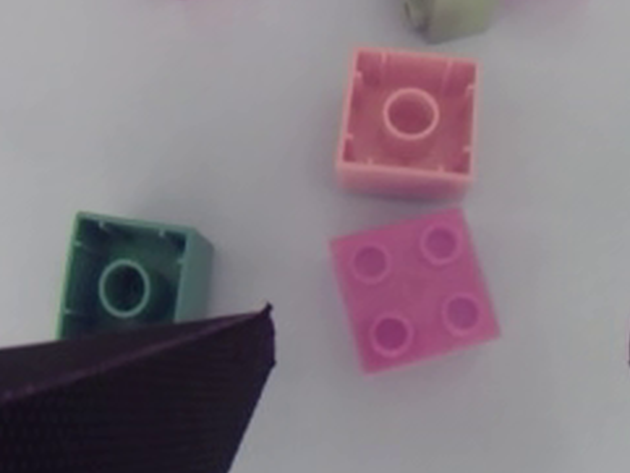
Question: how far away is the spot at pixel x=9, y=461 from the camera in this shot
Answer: About 4.3 cm from the camera.

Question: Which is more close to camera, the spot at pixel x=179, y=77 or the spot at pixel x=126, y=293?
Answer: The spot at pixel x=126, y=293 is the nearer one.

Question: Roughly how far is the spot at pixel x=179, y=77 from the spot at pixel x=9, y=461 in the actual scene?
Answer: It's about 13.9 cm.

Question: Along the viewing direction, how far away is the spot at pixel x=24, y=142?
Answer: About 16.7 cm.

